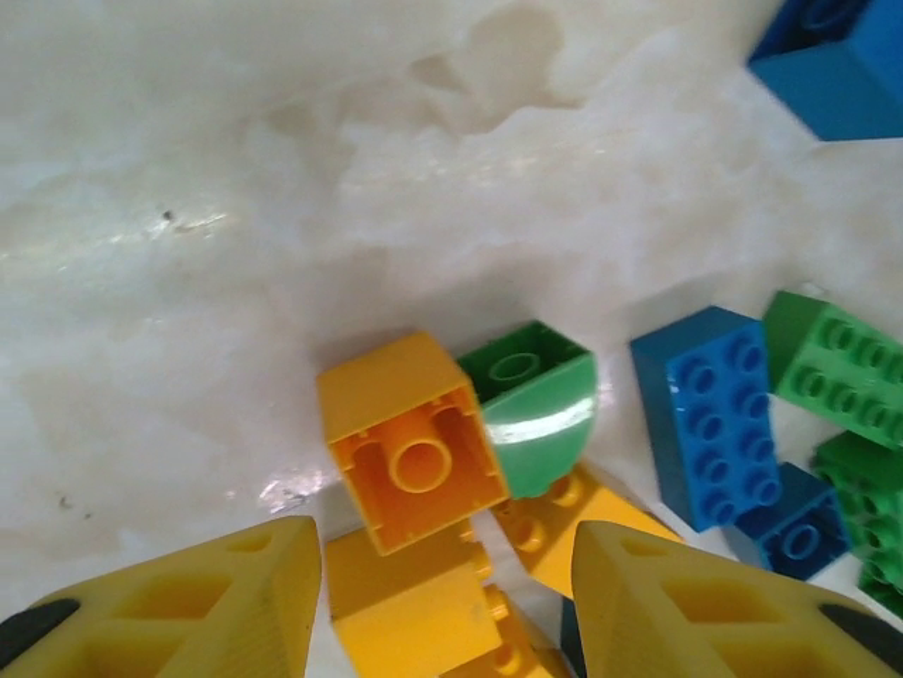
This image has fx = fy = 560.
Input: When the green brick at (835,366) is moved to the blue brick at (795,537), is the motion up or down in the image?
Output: down
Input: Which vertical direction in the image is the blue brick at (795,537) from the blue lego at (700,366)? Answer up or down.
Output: down
